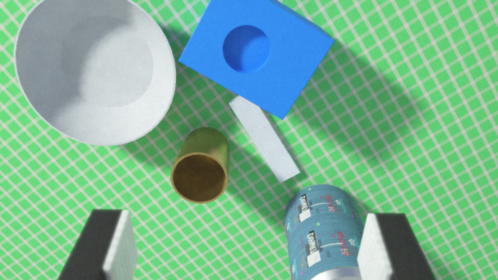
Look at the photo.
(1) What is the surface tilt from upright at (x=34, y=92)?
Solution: 27 deg
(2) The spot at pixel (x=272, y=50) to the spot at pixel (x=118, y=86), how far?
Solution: 0.139 meters
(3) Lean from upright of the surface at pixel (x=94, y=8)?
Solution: 47 deg
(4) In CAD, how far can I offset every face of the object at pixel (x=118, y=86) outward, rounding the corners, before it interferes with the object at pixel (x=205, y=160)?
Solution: 0.027 meters
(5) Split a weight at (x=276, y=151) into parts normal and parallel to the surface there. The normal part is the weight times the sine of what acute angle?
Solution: 90 deg
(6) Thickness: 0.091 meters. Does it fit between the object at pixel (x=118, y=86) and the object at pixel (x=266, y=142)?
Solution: no
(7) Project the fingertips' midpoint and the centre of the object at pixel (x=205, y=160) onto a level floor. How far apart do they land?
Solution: 0.079 meters
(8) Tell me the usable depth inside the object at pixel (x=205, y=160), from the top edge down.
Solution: 0.049 meters
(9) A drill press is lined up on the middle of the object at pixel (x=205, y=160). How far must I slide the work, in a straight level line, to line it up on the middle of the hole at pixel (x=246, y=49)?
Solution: 0.103 meters
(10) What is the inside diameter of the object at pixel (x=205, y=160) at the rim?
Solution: 0.039 meters
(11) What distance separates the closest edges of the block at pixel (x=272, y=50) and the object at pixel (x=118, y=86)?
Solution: 0.009 meters
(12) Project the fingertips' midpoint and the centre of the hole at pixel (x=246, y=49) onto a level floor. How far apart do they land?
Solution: 0.029 meters
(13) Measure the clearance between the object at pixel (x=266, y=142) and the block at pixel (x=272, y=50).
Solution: 0.008 meters
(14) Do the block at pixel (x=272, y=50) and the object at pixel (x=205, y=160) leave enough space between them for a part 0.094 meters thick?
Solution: no
